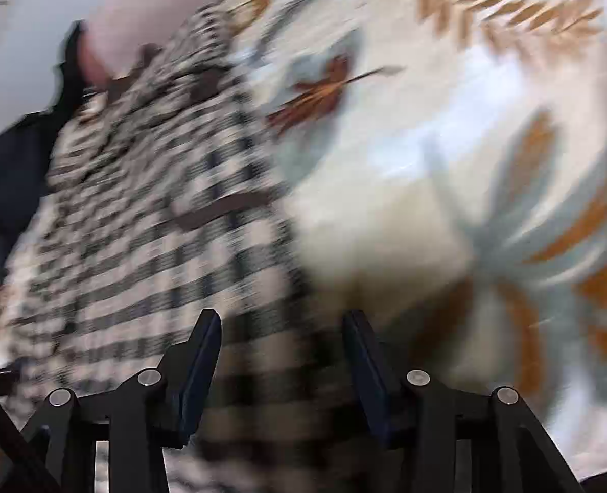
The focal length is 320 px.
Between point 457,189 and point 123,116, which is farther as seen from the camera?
point 123,116

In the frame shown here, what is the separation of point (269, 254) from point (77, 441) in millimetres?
112

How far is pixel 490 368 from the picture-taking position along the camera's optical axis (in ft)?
0.271

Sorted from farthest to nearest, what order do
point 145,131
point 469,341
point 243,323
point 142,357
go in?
point 145,131 → point 142,357 → point 243,323 → point 469,341

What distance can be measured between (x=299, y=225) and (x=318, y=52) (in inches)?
6.58

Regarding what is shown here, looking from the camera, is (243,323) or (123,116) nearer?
(243,323)

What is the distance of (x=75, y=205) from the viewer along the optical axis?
0.344 metres

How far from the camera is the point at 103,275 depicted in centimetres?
24.3

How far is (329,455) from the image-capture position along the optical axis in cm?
9.9

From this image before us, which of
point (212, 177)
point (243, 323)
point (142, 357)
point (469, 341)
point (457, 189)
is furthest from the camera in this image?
point (212, 177)

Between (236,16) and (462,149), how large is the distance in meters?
0.422

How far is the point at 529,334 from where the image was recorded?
79 mm

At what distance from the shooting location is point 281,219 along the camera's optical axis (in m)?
0.152

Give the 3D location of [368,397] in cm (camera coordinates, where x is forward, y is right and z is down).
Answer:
(7.9, 1.9, 4.2)

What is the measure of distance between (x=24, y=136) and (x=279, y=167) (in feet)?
2.530

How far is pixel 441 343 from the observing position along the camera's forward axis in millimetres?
95

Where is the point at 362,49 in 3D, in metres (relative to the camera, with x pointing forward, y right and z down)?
(0.191, 0.045, -0.140)

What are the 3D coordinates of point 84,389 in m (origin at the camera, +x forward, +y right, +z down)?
(0.195, -0.179, 0.123)

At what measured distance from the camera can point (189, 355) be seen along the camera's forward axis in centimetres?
8.6

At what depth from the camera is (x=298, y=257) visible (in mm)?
137

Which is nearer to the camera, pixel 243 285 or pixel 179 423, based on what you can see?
pixel 179 423

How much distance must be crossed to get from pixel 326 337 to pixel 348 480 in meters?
0.058

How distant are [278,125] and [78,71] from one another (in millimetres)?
726
